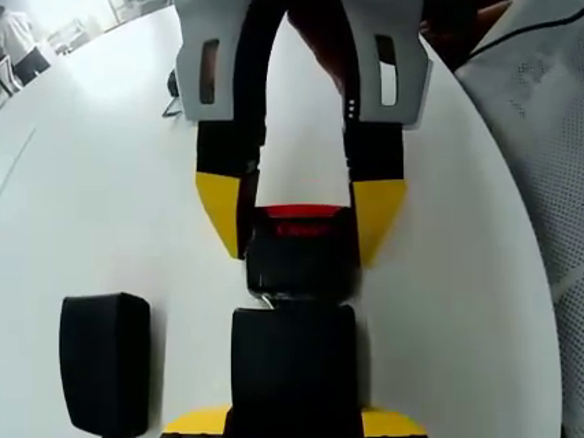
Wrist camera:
> Find out if point 230,255 is farther than 10 in from the camera
Return JSON.
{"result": false}
> Range to point 363,41 (inches)? Return JSON.
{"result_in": 3.6}
> I'd like the distance from the camera to point 189,386. (Unit: inches) Return JSON.
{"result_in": 4.5}
> I need to know: is point 107,286 nearer the camera than point 452,430 is? Return JSON.
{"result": false}
> Let me know the depth of point 406,330. (Unit: inches) Return JSON.
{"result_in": 4.7}
> What's the z-distance of point 441,366 from the camera (inches)? Return JSON.
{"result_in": 4.3}
> Using depth, how far is point 107,286 from point 230,255 (inches)? Return JSON.
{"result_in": 3.2}
